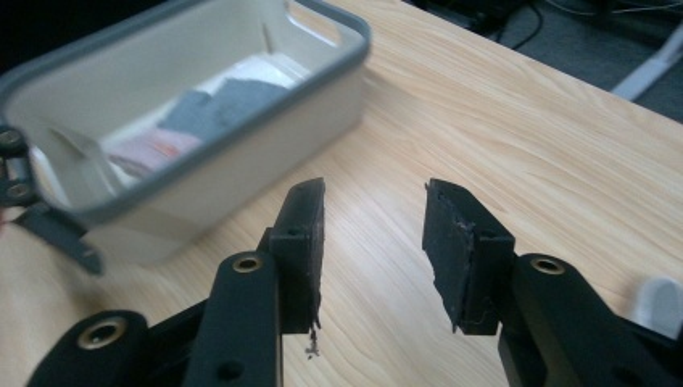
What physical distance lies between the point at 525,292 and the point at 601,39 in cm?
175.0

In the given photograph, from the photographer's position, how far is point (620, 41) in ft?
4.41

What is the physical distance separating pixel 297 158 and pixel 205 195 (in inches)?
3.40

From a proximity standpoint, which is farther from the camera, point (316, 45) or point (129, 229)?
point (316, 45)

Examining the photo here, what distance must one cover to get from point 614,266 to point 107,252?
15.17 inches

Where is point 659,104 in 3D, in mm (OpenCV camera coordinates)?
(1039, -293, 1129)

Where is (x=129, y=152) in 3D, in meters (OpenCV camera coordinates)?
(-0.197, -0.039, 0.326)

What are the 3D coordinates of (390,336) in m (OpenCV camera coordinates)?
(0.033, 0.094, 0.230)

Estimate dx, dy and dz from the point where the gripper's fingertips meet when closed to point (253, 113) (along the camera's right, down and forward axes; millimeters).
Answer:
(-67, -62, 121)

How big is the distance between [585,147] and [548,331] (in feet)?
1.04

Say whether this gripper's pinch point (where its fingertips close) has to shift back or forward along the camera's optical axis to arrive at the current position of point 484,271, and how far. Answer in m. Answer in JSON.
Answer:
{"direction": "back", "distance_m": 0.038}

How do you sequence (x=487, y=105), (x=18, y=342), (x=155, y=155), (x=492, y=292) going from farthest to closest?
(x=487, y=105)
(x=155, y=155)
(x=18, y=342)
(x=492, y=292)

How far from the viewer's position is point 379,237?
0.892ft

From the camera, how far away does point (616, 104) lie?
33.3 cm

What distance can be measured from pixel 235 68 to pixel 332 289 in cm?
28.8

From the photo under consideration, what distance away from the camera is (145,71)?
0.34 m

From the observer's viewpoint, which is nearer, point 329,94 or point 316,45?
point 329,94

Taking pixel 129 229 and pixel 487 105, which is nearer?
pixel 129 229

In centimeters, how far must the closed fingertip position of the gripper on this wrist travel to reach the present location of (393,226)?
16.8

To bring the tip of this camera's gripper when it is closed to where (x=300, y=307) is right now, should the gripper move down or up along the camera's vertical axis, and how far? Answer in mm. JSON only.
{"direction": "down", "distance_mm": 17}

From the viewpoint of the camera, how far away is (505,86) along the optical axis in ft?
1.18

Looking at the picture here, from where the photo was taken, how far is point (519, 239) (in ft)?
0.86

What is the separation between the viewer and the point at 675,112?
1106mm

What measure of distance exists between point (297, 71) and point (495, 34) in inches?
53.41

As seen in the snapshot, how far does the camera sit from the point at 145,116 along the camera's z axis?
0.37 metres

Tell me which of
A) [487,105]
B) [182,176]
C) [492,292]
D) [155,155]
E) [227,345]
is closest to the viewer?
[227,345]

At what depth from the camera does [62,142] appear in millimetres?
318
